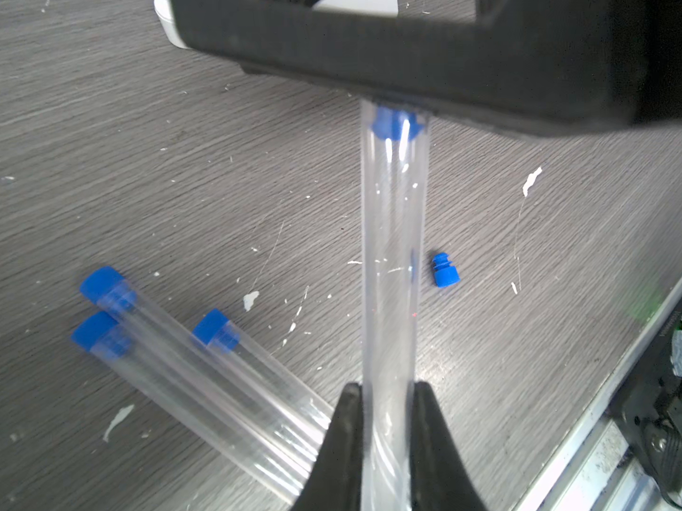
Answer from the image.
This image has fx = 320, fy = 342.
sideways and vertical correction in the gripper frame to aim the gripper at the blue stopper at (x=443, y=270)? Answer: right: 0.05 m, down: 0.03 m
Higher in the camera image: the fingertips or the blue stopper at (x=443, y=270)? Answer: the blue stopper at (x=443, y=270)
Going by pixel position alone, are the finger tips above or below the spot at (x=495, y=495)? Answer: above
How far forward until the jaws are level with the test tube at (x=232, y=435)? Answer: 0.04 m
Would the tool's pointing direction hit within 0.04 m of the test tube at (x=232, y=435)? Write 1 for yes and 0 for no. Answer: 0
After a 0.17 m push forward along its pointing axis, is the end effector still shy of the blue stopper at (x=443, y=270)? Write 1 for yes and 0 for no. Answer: 0
